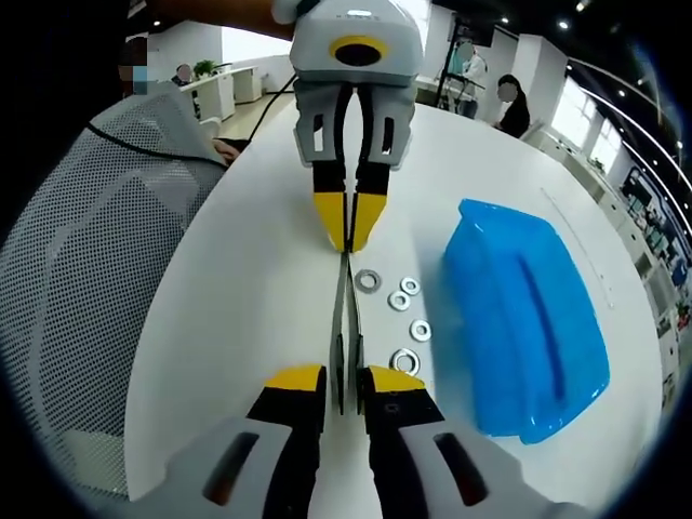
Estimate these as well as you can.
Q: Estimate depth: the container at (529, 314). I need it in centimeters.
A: 15.2 cm
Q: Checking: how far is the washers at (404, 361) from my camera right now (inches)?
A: 5.1 in
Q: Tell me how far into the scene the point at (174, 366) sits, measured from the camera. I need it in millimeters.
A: 107 mm
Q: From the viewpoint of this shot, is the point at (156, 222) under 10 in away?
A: yes
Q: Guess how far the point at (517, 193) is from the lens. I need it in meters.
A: 0.294 m
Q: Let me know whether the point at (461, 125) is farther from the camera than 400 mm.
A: yes
